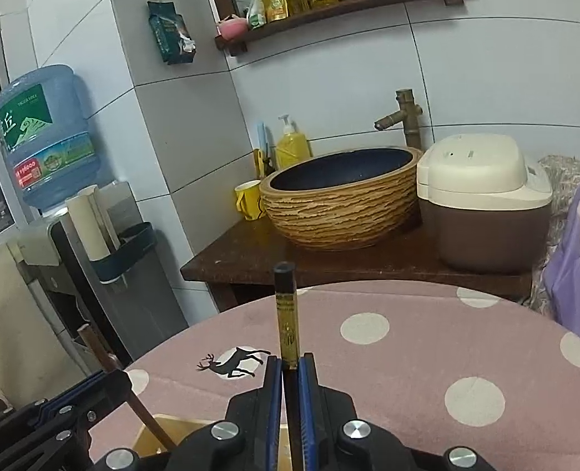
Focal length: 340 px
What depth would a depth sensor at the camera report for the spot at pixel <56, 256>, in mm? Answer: ~696 mm
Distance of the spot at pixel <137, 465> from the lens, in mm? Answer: ~58 mm
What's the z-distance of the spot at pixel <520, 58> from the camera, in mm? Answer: ~646 mm
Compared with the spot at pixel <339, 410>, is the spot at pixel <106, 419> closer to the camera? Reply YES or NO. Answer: NO
